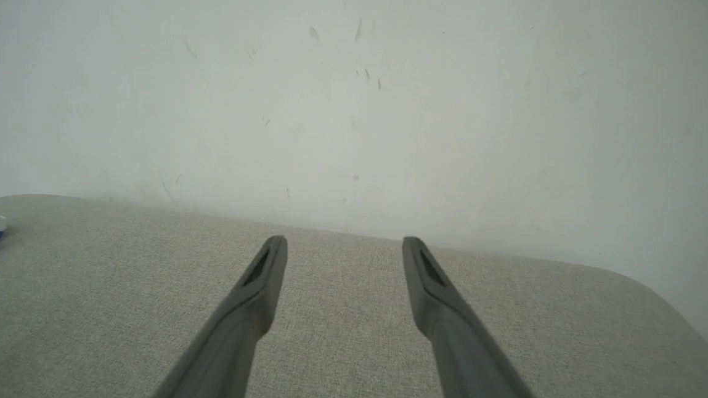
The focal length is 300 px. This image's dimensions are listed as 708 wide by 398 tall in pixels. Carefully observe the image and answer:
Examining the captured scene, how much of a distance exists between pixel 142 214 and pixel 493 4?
571 millimetres

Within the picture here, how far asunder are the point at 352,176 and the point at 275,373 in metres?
0.352

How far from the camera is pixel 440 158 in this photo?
1.609ft

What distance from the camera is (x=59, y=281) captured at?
29.9 cm

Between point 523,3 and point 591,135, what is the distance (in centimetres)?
21.0

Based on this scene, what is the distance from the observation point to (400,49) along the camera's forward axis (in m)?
0.422

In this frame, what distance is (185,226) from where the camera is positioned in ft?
1.404

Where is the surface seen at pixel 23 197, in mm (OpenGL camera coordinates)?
(-575, 4, -489)

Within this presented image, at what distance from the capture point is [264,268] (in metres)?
0.091

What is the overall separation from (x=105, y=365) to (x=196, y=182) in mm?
421

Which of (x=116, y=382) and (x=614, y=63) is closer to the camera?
(x=116, y=382)

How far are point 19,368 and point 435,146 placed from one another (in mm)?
524

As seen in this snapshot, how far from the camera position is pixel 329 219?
584 millimetres

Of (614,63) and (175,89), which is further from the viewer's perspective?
(175,89)

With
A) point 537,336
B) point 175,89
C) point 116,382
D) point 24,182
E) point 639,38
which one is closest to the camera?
point 116,382

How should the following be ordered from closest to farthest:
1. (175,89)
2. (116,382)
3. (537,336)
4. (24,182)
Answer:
(116,382), (537,336), (175,89), (24,182)

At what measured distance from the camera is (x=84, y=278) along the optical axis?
30.7 cm

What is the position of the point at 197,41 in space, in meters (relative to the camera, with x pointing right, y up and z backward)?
(-0.240, 0.241, -0.457)

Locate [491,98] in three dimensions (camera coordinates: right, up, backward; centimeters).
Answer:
(19.5, 14.2, -43.4)

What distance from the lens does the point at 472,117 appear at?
1.481ft

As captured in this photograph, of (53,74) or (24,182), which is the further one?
(24,182)

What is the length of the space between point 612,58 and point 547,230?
272mm

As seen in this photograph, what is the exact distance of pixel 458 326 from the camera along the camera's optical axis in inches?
2.70
